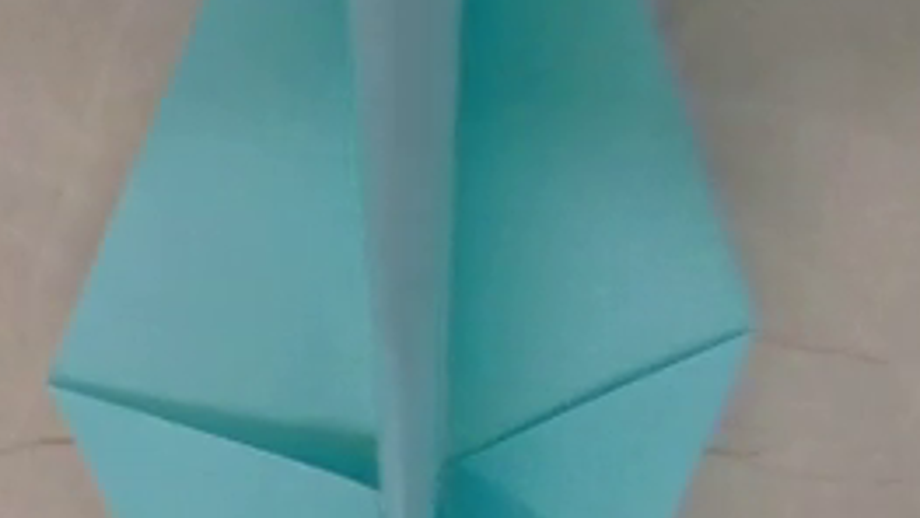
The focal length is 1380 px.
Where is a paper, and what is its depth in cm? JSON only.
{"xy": [407, 341], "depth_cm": 20.5}
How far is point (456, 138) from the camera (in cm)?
20.2
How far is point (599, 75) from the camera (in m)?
0.20
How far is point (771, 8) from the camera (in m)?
0.19
